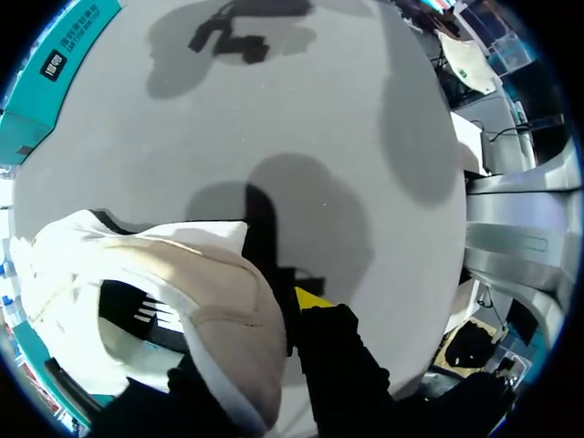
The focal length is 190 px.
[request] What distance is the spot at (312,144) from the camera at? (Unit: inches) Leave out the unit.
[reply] 5.8
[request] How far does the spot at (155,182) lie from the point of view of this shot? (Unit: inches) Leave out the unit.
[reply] 5.3
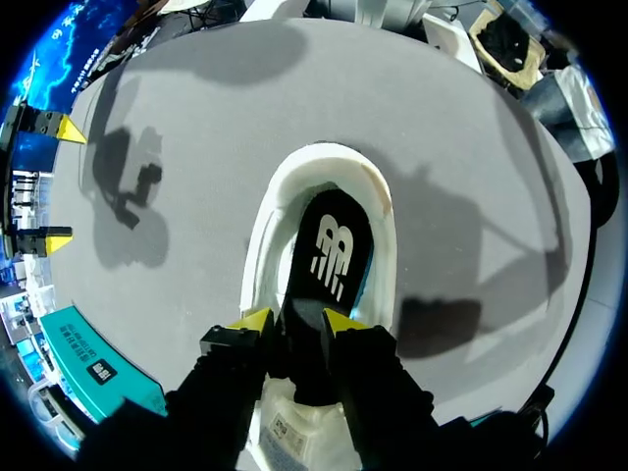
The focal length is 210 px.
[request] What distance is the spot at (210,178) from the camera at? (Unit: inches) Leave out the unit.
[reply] 7.6
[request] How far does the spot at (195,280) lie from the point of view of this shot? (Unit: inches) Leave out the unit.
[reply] 8.0
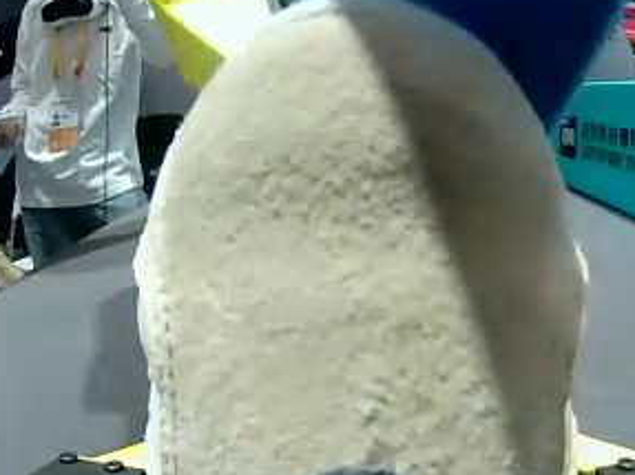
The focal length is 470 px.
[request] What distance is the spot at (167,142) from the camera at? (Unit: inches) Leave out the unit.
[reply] 100.3
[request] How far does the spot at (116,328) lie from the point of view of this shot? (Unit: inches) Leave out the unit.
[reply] 10.8
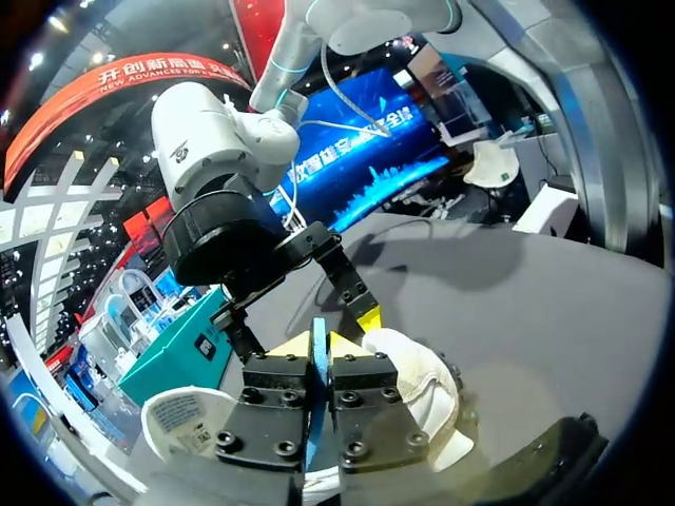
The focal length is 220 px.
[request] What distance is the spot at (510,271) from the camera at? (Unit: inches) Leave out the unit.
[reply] 8.3
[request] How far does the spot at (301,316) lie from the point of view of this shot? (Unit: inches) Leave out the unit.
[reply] 18.7
